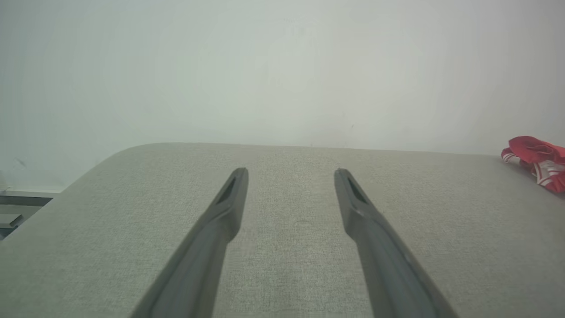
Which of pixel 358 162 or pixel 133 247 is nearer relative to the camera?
pixel 133 247

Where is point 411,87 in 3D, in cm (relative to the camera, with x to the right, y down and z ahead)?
(37.6, -20.9, 61.0)

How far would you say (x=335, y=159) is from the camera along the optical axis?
1.372 feet

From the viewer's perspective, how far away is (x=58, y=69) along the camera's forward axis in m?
0.54

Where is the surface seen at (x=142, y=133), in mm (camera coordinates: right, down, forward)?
(-414, -77, 631)

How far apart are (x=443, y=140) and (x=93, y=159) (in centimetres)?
113.0

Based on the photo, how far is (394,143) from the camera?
0.69 meters

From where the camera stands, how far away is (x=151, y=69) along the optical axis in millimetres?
552

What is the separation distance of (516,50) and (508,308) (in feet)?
2.49

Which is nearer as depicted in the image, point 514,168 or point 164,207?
point 164,207

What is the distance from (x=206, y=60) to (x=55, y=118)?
49.0 cm

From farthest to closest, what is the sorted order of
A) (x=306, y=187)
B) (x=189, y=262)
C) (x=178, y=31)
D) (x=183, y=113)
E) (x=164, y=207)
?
(x=183, y=113) > (x=178, y=31) > (x=306, y=187) > (x=164, y=207) > (x=189, y=262)

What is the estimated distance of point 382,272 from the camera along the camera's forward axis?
0.07m

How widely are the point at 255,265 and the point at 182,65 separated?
1.765ft

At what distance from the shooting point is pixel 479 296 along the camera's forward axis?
0.657 feet

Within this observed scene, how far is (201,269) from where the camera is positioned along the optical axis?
0.06 meters

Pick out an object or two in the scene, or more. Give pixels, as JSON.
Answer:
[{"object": "garment", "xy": [536, 161]}]

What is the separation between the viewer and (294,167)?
377 millimetres
